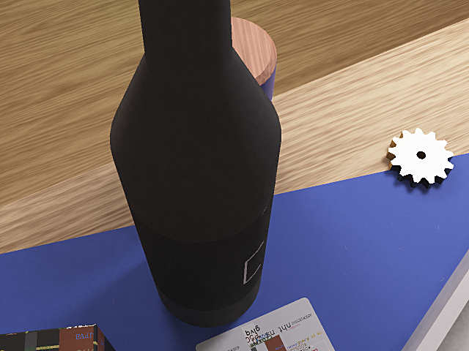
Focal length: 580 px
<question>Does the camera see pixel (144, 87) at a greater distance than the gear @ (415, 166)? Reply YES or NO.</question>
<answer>NO</answer>
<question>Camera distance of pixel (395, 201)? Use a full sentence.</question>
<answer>Pixel (395, 201) sits 449 millimetres from the camera.</answer>
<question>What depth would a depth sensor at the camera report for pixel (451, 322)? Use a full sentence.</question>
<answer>The camera is separated from pixel (451, 322) by 328 millimetres.</answer>
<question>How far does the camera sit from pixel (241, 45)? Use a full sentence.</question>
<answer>Looking through the camera, pixel (241, 45) is about 366 millimetres away.</answer>
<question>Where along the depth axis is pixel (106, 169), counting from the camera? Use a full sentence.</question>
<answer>The distance between the lens and pixel (106, 169) is 462 millimetres.</answer>
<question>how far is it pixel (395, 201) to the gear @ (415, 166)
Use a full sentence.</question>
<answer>A straight line from pixel (395, 201) to the gear @ (415, 166) would be 33 millimetres long.</answer>
